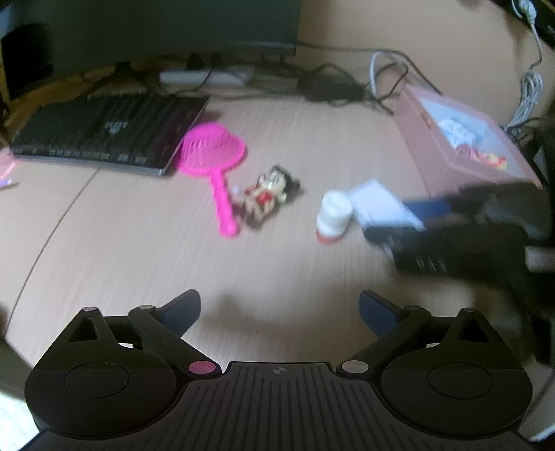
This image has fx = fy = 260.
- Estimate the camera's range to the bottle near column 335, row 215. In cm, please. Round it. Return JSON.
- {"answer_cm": 19}
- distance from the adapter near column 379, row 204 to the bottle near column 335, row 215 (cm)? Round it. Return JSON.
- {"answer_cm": 6}
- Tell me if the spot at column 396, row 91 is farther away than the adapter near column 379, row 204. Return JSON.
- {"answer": true}
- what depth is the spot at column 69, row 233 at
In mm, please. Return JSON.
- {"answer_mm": 199}
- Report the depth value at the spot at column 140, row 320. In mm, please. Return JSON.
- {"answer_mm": 81}
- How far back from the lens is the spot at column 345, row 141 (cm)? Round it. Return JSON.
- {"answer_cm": 30}
